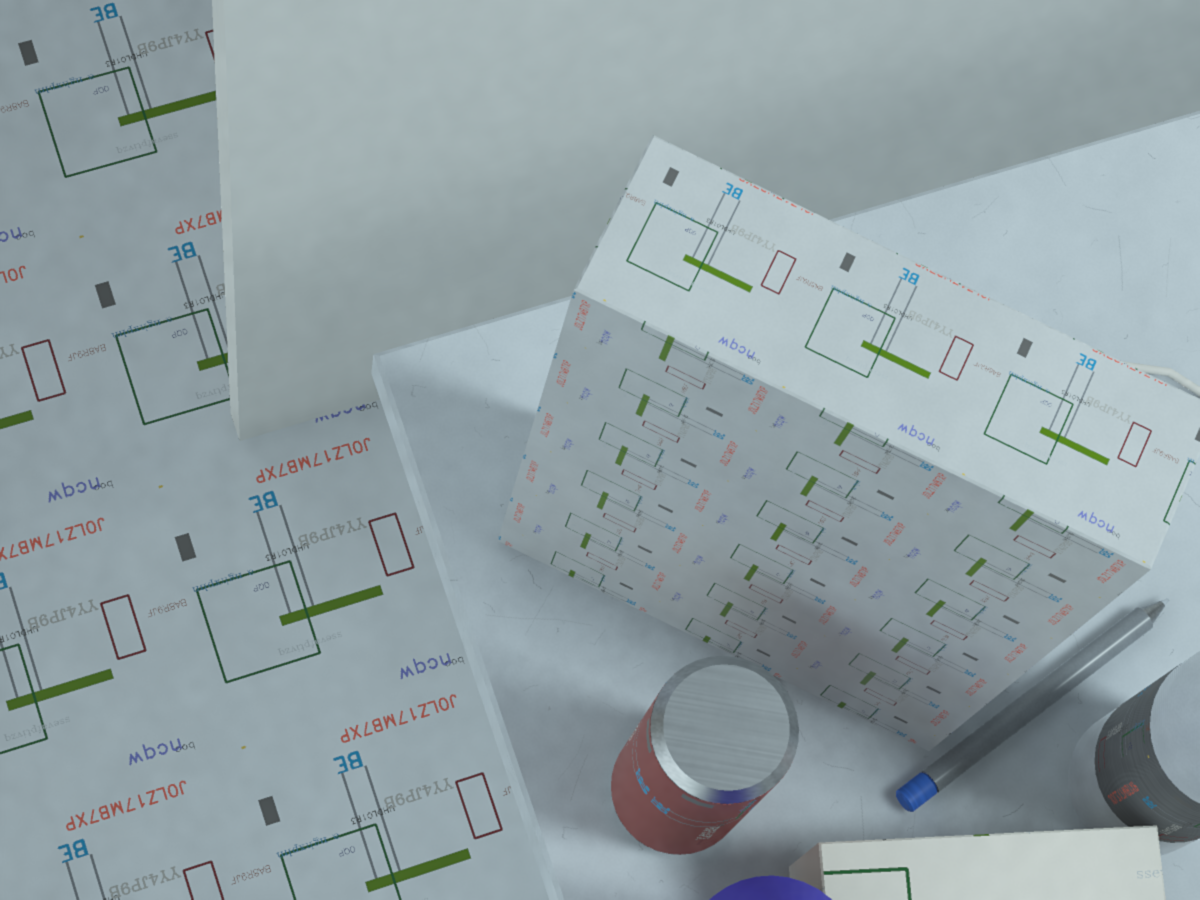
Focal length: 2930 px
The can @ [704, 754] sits 1029 mm from the camera.
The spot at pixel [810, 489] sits 952 mm from the camera.
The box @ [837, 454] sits 911 mm from the camera.
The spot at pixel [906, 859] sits 1095 mm from the camera.
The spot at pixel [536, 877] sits 1843 mm from the camera.
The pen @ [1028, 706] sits 1175 mm from the camera.
